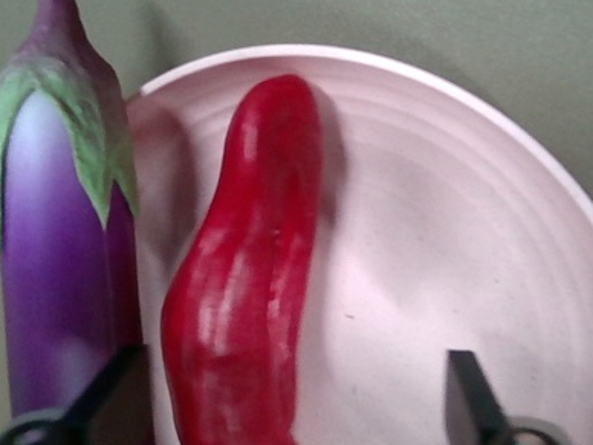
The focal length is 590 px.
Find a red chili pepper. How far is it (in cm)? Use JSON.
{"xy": [233, 305], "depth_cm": 15.5}
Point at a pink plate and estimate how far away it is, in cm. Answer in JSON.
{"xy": [460, 243], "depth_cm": 17.7}
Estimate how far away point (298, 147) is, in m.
0.161
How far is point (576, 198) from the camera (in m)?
0.148
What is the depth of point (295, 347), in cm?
17.0
